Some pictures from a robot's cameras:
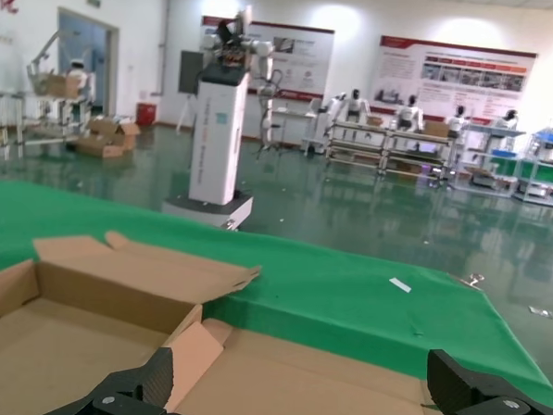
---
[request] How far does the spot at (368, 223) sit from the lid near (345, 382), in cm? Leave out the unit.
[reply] 328
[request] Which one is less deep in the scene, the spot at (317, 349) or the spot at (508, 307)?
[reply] spot at (317, 349)
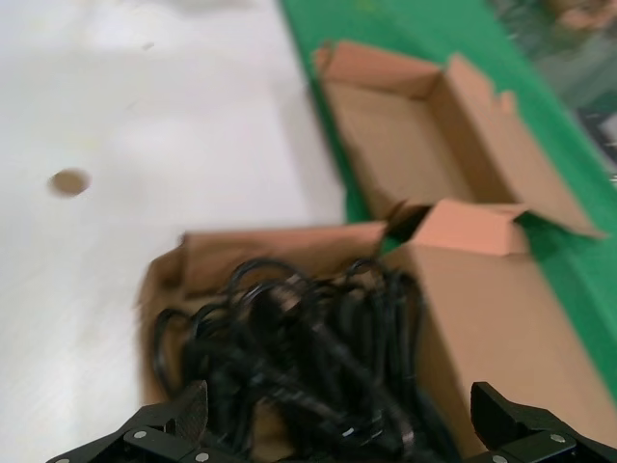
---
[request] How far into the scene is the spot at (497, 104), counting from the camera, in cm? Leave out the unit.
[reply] 66
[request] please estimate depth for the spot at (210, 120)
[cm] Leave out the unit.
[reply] 40
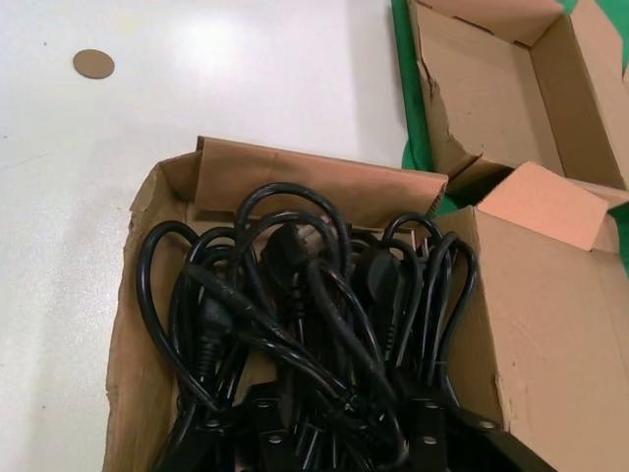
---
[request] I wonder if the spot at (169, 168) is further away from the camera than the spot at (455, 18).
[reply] Nope
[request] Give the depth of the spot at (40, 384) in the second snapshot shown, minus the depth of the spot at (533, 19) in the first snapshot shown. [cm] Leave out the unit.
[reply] -543
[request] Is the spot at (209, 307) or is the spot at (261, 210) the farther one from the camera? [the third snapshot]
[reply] spot at (261, 210)
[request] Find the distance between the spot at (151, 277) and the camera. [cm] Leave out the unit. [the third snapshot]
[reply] 21
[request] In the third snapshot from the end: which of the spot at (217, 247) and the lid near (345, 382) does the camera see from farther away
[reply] spot at (217, 247)
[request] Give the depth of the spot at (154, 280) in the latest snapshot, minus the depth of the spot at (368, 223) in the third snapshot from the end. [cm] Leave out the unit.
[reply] -338
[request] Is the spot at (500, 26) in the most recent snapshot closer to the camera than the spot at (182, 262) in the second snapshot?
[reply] Nope
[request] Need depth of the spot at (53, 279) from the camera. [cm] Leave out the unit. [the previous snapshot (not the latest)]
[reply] 27
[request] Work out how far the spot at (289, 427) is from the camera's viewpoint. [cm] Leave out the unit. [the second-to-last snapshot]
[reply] 27
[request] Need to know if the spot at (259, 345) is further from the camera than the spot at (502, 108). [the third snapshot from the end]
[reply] Nope
